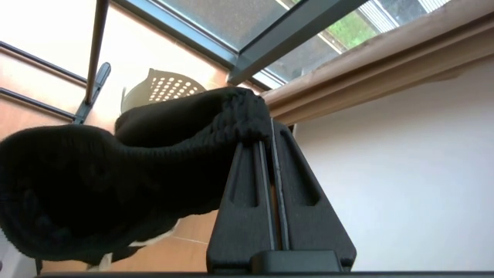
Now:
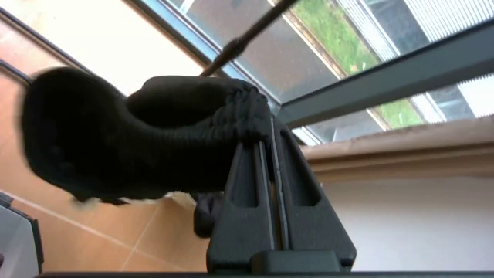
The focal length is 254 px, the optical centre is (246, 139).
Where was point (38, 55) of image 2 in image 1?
out of view
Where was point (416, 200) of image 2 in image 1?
[384, 119]
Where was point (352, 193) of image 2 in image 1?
[325, 130]
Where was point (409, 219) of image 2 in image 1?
[380, 139]
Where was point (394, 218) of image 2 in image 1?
[366, 142]
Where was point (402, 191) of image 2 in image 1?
[370, 114]
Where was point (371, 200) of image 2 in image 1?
[343, 131]
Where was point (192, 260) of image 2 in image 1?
[177, 226]
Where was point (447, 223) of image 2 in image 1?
[414, 132]
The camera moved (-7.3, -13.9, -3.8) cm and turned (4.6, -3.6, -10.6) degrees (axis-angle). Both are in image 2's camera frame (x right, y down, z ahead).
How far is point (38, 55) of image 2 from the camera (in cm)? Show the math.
In image 1: out of view, so can't triangulate
Estimated depth ~ 85.3 cm
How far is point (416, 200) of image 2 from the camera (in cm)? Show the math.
In image 1: (384, 119)
Lens distortion: small
With the camera's turn undone = (384, 119) rotated by (-4.6, 3.6, 10.6) degrees = (405, 167)
Disparity in y = 167 - 200 = -33 px
Pixels from centre = 167 - 139 = 28 px
Depth = (focal length * move down - pixels from centre * move ahead) / disparity = (254 * (-13.9) - 28 * (-3.8)) / (-33) = (-3530.6 - (-106.4)) / (-33) = -3424.2 / (-33) = 103.8 cm
